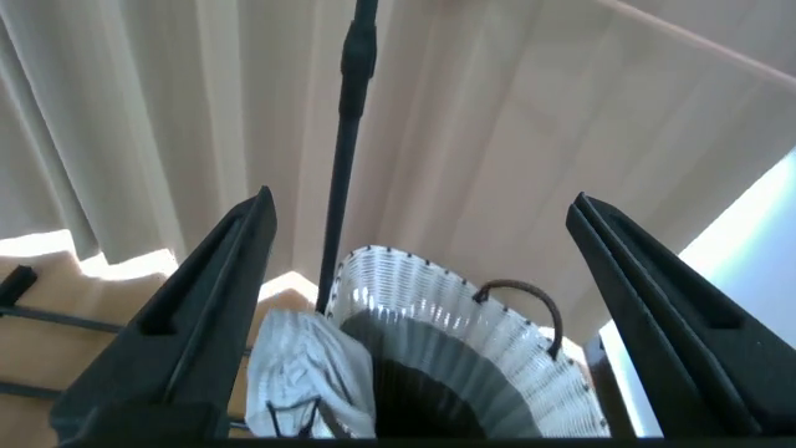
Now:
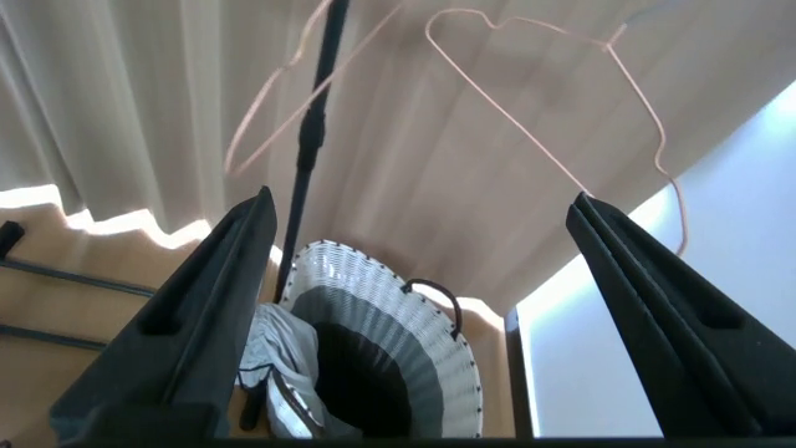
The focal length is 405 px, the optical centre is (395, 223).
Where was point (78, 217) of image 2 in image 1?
[93, 261]
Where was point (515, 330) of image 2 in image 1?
[602, 361]
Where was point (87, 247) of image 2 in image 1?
[102, 293]
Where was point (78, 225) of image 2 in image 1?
[93, 272]
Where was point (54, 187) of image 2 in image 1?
[67, 232]
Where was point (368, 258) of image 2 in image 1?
[428, 263]
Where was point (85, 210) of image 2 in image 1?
[99, 254]
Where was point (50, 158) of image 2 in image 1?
[65, 193]
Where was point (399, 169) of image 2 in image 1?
[449, 169]
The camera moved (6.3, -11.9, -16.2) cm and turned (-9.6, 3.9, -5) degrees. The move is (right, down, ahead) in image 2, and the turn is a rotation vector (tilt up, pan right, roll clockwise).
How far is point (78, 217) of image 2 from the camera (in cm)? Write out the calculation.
In image 1: (93, 261)
Lens distortion: small
Without the rotation = (93, 261) rotated by (9.6, -3.9, 5) degrees = (47, 164)
Shift in y = 164 - 217 = -53 px
Pixels from centre = 164 - 223 = -59 px
Depth = (focal length × move down - pixels from centre × move ahead) / shift = (405 × (-11.9) - (-59) × (-16.2)) / (-53) = (-4819.5 - 955.8) / (-53) = -5775.3 / (-53) = 109.0 cm
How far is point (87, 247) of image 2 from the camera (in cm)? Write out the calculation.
In image 1: (102, 293)
Lens distortion: small
Without the rotation = (102, 293) rotated by (9.6, -3.9, 5) degrees = (59, 198)
Shift in y = 198 - 247 = -49 px
Pixels from centre = 198 - 223 = -25 px
Depth = (focal length × move down - pixels from centre × move ahead) / shift = (405 × (-11.9) - (-25) × (-16.2)) / (-49) = (-4819.5 - 405) / (-49) = -5224.5 / (-49) = 106.6 cm
